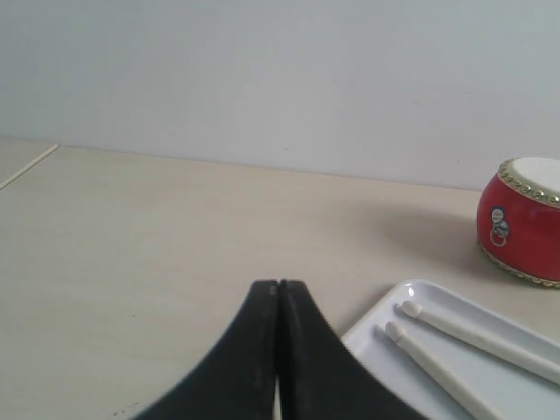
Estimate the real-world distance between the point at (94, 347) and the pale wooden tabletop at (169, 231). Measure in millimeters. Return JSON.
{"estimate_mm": 177}

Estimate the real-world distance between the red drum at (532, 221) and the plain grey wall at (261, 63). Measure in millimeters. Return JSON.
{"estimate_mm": 383}

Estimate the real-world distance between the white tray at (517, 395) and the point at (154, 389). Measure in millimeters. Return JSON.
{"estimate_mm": 277}

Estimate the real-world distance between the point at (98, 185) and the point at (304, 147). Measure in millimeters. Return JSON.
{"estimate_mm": 293}

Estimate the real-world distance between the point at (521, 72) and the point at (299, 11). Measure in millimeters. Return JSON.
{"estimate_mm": 302}

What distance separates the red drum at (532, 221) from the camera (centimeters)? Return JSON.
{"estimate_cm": 46.3}

